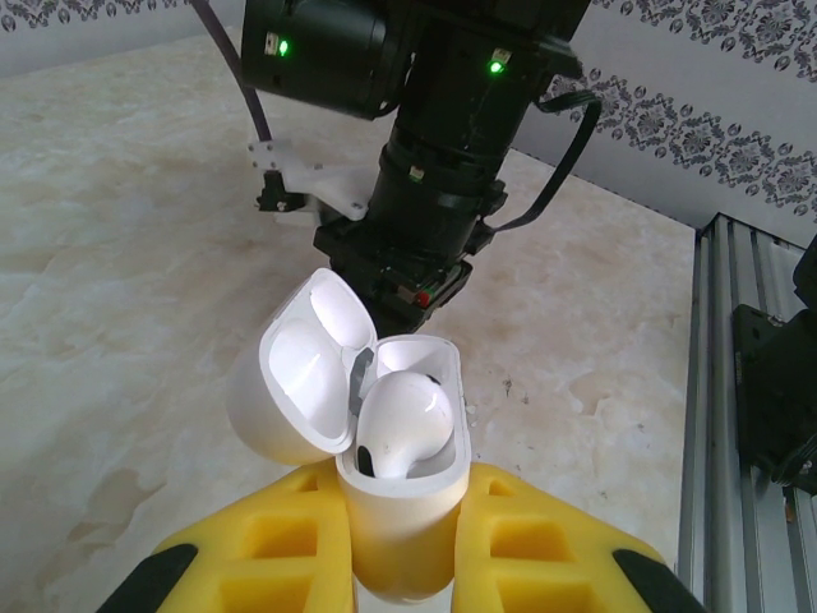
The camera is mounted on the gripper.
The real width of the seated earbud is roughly 1.5 centimetres.
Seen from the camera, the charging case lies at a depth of 7.2 centimetres.
